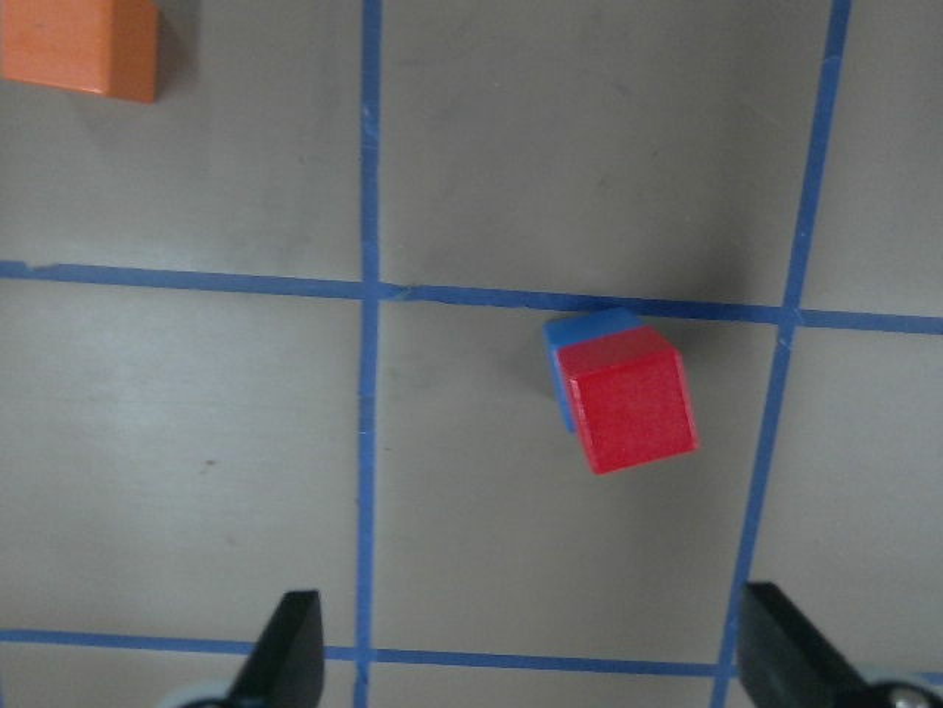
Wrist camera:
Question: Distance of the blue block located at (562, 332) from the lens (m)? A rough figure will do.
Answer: about 0.36 m

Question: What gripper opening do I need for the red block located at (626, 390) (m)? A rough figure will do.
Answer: about 0.05 m

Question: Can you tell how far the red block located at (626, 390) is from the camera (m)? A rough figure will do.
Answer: about 0.30 m

